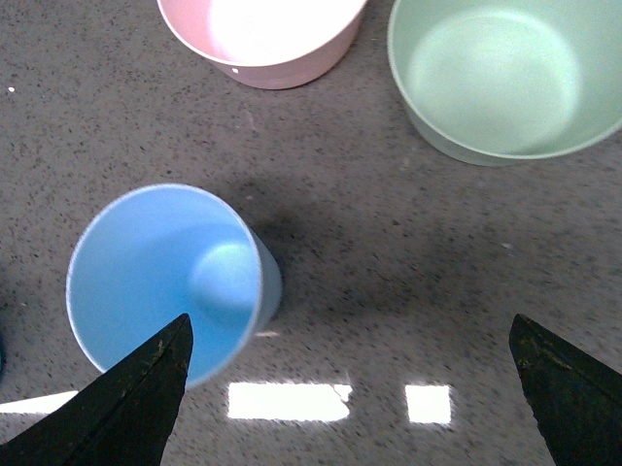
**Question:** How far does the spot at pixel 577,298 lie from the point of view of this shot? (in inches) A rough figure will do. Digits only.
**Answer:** 8

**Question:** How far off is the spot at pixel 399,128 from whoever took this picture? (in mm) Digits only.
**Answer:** 220

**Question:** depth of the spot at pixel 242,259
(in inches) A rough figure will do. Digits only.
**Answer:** 9

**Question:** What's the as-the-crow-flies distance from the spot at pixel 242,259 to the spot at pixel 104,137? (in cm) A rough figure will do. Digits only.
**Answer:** 12

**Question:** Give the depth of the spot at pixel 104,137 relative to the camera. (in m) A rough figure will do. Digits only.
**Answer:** 0.25

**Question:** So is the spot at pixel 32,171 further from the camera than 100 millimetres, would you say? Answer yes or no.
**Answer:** Yes.

